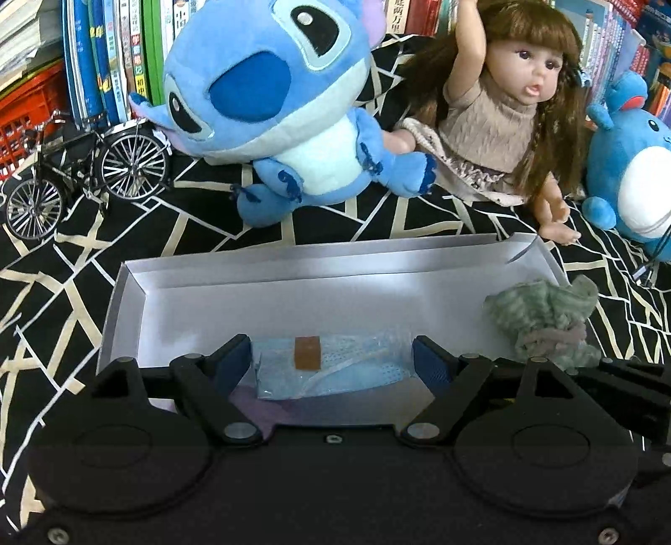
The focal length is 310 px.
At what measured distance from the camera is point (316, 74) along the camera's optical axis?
6.11 inches

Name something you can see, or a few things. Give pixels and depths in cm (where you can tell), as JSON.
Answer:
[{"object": "bagged face mask", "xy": [336, 369], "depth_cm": 13.3}, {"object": "doll", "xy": [503, 117], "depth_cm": 23.0}, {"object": "model bicycle", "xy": [86, 175], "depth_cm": 21.0}, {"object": "black patterned cloth", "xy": [63, 259]}, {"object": "white box", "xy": [130, 319], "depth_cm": 15.5}, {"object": "blue plush", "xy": [269, 104], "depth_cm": 15.9}]

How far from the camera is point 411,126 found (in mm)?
282

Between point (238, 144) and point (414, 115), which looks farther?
point (414, 115)

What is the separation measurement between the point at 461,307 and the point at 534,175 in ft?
0.578

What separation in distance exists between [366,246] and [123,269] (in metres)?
0.150

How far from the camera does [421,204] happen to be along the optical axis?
275mm

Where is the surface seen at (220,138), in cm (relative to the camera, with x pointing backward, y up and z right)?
(-17.6, 7.9, -7.1)

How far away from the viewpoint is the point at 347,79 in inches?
6.73

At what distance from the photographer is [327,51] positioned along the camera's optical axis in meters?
0.150

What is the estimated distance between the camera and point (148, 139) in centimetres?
22.1

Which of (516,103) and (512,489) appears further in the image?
(516,103)

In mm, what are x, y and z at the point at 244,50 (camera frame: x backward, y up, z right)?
(-133, 114, -47)

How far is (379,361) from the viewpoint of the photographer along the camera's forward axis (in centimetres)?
13.5

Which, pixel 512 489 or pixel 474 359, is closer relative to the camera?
pixel 512 489

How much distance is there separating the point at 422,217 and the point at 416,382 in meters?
0.150

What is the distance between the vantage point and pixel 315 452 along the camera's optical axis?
52 mm

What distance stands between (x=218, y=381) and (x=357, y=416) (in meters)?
0.083
